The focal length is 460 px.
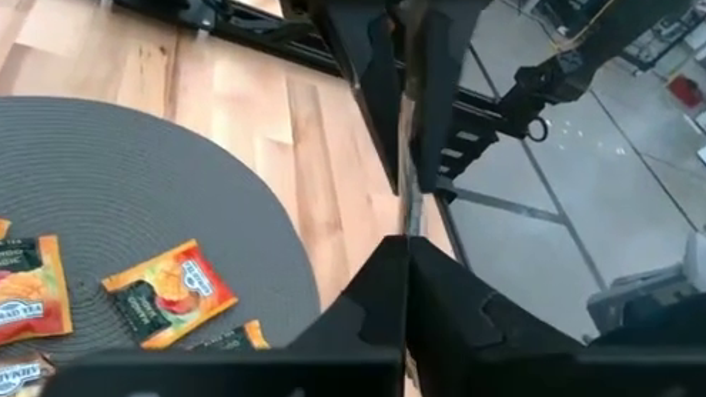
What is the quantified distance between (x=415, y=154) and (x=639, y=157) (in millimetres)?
4104

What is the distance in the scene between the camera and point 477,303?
0.233ft

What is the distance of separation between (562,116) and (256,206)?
3.369 metres

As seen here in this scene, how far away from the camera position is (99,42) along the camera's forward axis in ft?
1.578

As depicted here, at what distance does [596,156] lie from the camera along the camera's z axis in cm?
316.4

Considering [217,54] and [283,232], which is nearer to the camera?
[283,232]

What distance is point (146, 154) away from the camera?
0.421 meters

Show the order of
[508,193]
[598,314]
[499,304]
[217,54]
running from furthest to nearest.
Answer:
[508,193]
[598,314]
[217,54]
[499,304]

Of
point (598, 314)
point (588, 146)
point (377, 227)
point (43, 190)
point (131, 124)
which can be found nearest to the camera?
point (43, 190)

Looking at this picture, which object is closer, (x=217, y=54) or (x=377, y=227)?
(x=377, y=227)

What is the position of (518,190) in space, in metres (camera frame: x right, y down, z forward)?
(0.857, -0.041, 2.367)

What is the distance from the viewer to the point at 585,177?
2862mm

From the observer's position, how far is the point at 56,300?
1.014 ft

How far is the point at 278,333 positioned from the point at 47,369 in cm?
15.6

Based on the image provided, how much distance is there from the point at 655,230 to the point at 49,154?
3.304 meters

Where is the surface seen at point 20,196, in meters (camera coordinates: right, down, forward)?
(-0.245, -0.002, 0.344)

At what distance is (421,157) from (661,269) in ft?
4.433

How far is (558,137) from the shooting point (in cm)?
305.1

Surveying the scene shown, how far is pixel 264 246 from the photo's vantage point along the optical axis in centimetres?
42.2

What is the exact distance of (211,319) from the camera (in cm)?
35.6

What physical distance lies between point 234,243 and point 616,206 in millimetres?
2977

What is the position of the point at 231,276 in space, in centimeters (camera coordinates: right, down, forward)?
(-10.0, 6.4, 38.7)

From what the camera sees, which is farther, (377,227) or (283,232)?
(377,227)
